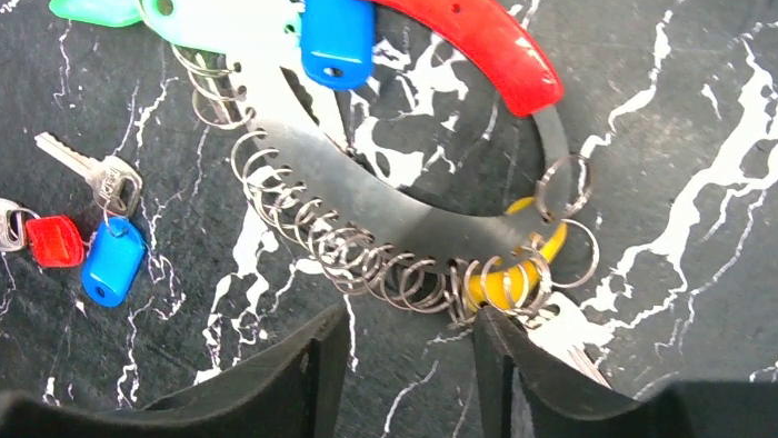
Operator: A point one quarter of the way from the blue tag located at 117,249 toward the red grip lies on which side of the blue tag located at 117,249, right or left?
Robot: Right.
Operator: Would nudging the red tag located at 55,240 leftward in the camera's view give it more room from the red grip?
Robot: Yes.
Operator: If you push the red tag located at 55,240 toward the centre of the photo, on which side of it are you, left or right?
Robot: Left.
